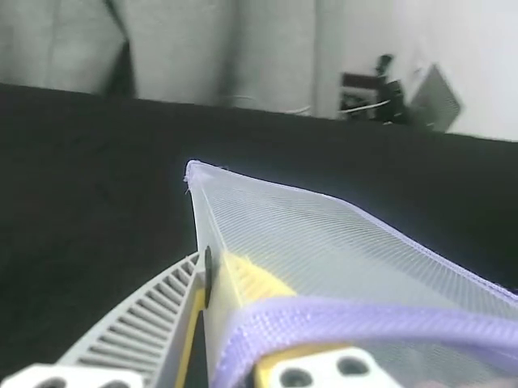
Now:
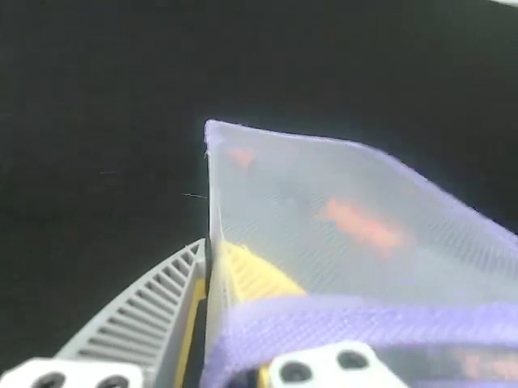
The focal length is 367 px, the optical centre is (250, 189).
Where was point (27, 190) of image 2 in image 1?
[88, 270]
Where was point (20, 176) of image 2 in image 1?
[83, 259]
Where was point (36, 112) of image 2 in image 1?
[100, 211]
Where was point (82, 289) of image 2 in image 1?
hidden
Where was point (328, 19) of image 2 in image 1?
[325, 140]
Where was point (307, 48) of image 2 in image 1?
[311, 161]
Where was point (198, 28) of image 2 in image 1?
[225, 149]
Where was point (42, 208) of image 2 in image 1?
[99, 284]
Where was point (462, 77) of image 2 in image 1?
[441, 177]
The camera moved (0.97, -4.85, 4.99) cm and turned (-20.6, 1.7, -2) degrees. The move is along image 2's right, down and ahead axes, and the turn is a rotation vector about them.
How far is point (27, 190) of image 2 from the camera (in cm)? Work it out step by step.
In image 1: (88, 270)
Lens distortion: small
With the camera's turn undone = (88, 270) rotated by (20.6, -1.7, 2) degrees = (76, 131)
Shift in y = 131 − 190 = -59 px
Pixels from centre = 131 − 189 = -58 px
Depth = (focal length × move down − pixels from centre × move ahead) ÷ shift = (367 × (-4.85) − (-58) × 4.99) ÷ (-59) = (-1779.95 − (-289.42)) ÷ (-59) = -1490.53 ÷ (-59) = 25.3 cm
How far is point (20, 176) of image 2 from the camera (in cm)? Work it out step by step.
In image 1: (83, 259)
Lens distortion: small
With the camera's turn undone = (83, 259) rotated by (20.6, -1.7, 2) degrees = (70, 119)
Shift in y = 119 − 176 = -57 px
Pixels from centre = 119 − 189 = -70 px
Depth = (focal length × move down − pixels from centre × move ahead) ÷ shift = (367 × (-4.85) − (-70) × 4.99) ÷ (-57) = (-1779.95 − (-349.3)) ÷ (-57) = -1430.65 ÷ (-57) = 25.1 cm
